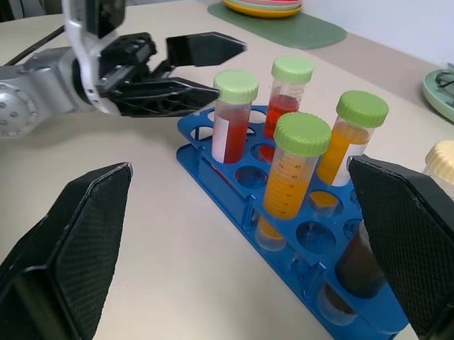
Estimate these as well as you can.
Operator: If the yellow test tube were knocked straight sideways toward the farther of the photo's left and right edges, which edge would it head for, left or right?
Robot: Left.
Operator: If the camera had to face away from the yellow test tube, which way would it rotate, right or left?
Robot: Left.
